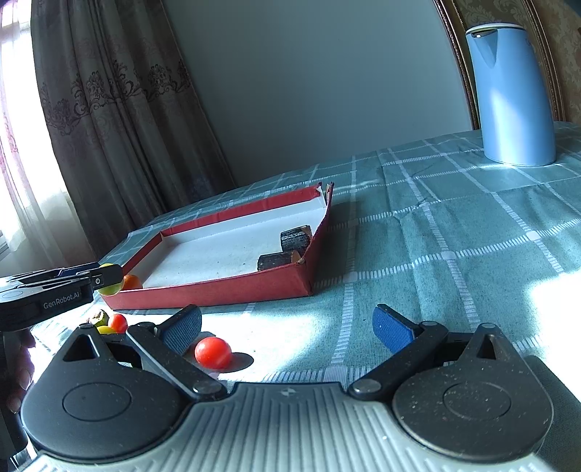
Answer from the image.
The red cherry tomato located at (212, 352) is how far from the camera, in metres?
Somewhere near 0.183 m.

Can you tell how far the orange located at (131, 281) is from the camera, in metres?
I'd estimate 0.330 m.

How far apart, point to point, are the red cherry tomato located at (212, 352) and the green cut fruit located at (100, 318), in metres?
Best guess: 0.209 m.

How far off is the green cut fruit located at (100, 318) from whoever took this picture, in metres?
0.279 m.

